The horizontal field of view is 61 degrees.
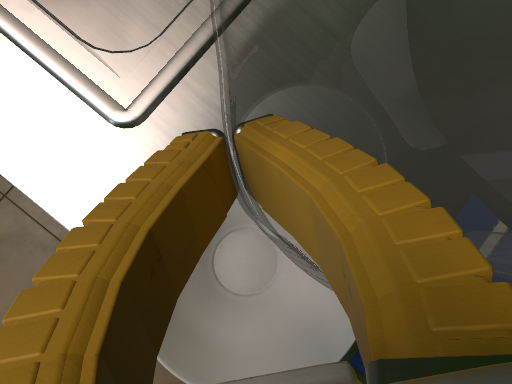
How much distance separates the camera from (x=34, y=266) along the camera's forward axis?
1.217 m

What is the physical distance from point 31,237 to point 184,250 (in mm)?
1256

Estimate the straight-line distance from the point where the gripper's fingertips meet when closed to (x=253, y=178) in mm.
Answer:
18

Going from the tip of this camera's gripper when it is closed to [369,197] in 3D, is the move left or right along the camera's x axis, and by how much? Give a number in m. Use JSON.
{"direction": "right", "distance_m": 0.034}

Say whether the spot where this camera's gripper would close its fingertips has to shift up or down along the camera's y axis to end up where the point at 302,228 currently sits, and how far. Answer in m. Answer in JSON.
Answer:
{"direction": "down", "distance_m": 0.023}

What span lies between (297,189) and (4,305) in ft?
4.385

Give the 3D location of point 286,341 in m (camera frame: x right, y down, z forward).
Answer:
(0.023, 0.112, 0.325)

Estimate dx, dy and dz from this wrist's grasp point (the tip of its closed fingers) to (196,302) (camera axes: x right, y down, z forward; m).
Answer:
(-0.038, 0.098, 0.167)

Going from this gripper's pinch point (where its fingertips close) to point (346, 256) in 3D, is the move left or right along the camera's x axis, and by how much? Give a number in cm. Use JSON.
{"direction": "right", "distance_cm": 2.6}

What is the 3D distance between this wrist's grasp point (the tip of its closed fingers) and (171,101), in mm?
224

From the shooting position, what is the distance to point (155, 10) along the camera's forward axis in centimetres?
54.5

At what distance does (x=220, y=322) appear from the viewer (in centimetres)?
33.6

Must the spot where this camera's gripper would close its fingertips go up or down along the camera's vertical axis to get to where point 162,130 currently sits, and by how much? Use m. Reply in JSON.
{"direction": "up", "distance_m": 0.040}

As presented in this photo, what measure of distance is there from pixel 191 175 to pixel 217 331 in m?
0.225

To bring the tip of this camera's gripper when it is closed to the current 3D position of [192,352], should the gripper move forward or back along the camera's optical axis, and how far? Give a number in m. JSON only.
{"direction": "forward", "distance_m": 0.137}

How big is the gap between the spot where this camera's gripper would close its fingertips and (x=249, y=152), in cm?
2.4

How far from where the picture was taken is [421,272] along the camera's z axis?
0.075 metres

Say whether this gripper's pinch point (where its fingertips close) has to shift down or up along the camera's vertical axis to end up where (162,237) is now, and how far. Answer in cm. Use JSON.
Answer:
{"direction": "down", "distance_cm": 2.5}

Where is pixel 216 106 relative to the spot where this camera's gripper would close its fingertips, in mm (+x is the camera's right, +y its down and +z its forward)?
(-26, -61, 208)

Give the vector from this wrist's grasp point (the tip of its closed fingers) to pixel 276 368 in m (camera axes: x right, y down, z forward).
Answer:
(0.022, 0.139, 0.141)
